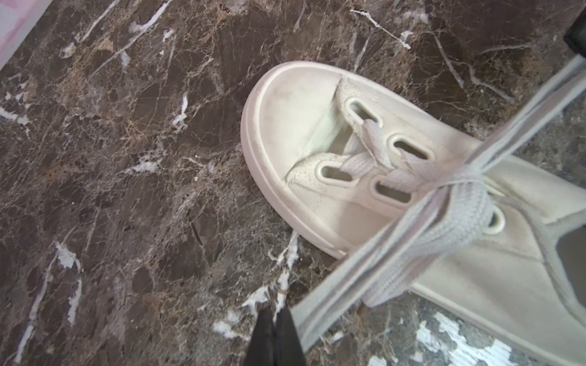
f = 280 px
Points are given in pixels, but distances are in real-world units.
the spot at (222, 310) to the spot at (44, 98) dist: 23 cm
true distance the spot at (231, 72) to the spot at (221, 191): 9 cm
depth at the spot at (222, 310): 20 cm
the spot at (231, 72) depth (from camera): 22 cm
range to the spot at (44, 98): 23 cm
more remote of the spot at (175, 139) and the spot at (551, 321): the spot at (175, 139)
